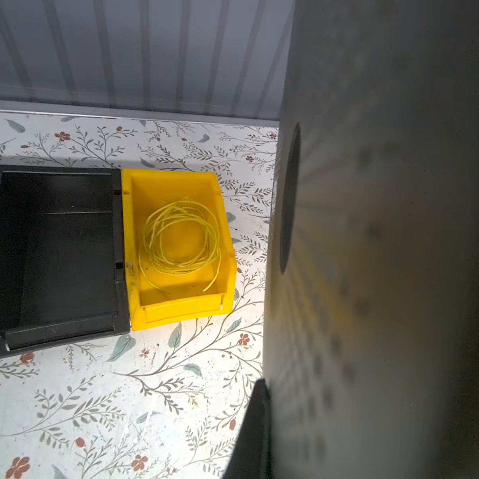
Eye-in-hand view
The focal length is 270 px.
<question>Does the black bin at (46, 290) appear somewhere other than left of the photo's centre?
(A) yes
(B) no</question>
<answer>(B) no</answer>
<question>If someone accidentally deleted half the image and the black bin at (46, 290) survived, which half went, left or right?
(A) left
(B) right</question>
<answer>(B) right</answer>
